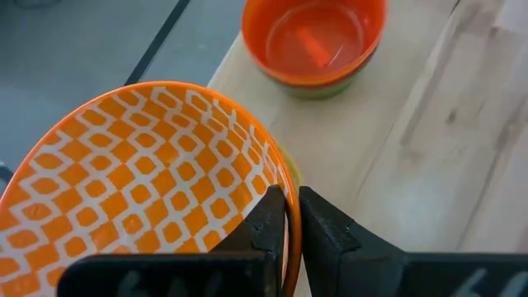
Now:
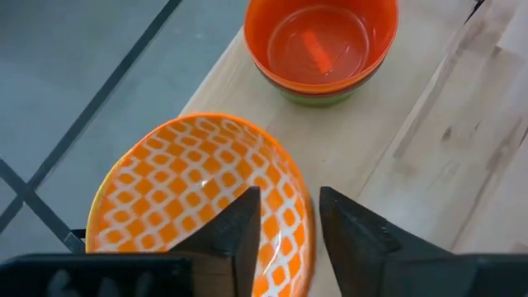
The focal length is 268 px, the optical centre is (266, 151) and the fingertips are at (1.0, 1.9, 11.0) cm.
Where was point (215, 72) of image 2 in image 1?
[220, 73]
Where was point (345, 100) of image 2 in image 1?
[344, 90]
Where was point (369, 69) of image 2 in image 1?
[363, 56]
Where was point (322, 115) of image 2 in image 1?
[323, 107]
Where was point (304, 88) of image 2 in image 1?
[302, 81]
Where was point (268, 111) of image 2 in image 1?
[271, 108]
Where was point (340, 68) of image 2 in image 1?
[337, 60]
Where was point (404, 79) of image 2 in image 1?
[400, 64]
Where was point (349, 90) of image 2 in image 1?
[346, 79]
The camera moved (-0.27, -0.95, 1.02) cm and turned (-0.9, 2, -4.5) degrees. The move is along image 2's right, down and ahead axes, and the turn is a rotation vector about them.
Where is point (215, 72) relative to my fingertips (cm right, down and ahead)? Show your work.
Match in image 1: (220, 73)
Lens distortion: small
Without the rotation = (220, 73) rotated by (0.9, -2, 4.5) degrees = (217, 64)
Shift in y = 64 − 72 = -8 px, too small to triangulate
Estimated depth ≈ 28.6 cm
Right of the camera = (x − centre x) × depth / focal length = (215 − 266) × 28.6 / 268 = -5.4 cm
Down from the camera = (y − centre y) × depth / focal length = (72 − 151) × 28.6 / 268 = -8.4 cm
From the fingertips = (right, down, depth) − fingertips = (-5.4, -8.4, 28.6) − (1.0, 1.9, 11.0) = (-6.4, -10.3, 17.6) cm
If I closed now, would that point be between the fingertips? no
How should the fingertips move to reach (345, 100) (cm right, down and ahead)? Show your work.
Match in image 1: (344, 90)
Lens distortion: small
Without the rotation = (344, 90) rotated by (0.9, -2, 4.5) degrees = (339, 92)
Shift in y = 92 − 100 = -8 px, too small to triangulate
Estimated depth ≈ 25.7 cm
Right of the camera = (x − centre x) × depth / focal length = (345 − 266) × 25.7 / 268 = 7.6 cm
Down from the camera = (y − centre y) × depth / focal length = (100 − 151) × 25.7 / 268 = -4.9 cm
From the fingertips = (right, down, depth) − fingertips = (7.6, -4.9, 25.7) − (1.0, 1.9, 11.0) = (6.6, -6.8, 14.7) cm
If I closed now, would that point be between the fingertips? no
